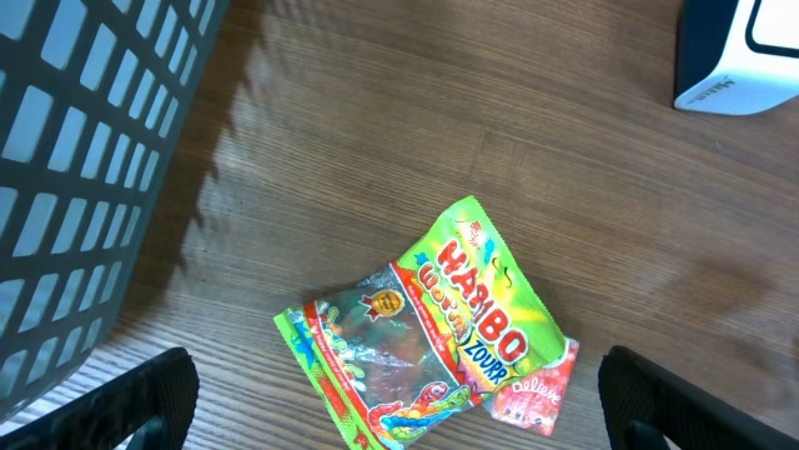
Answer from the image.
> How far does the white barcode scanner sit from the gripper fingertips? No need to be exact.
Close to 14 in.
